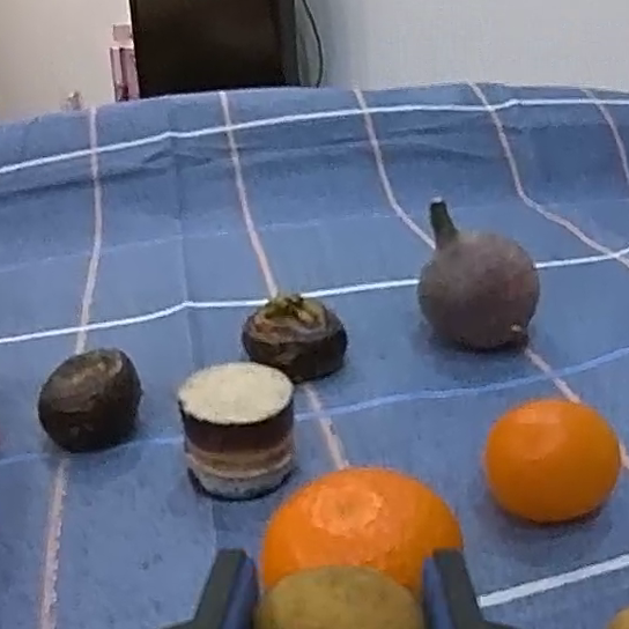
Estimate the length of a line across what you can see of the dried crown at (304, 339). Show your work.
Physical span ≈ 3.8 cm
Opposite edges: (252, 314), (344, 359)
Span in pixels = sqrt((344 - 252)^2 + (359 - 314)^2) = 102 px
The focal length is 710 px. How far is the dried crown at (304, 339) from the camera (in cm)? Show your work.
Depth = focal length * physical span / span in pixels = 710 * 3.8 / 102 = 26.5 cm
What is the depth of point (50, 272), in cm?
35.8
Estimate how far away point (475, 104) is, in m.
0.456
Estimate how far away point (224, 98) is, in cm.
44.1
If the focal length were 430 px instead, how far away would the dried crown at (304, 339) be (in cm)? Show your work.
Depth = focal length * physical span / span in pixels = 430 * 3.8 / 102 = 16.0 cm
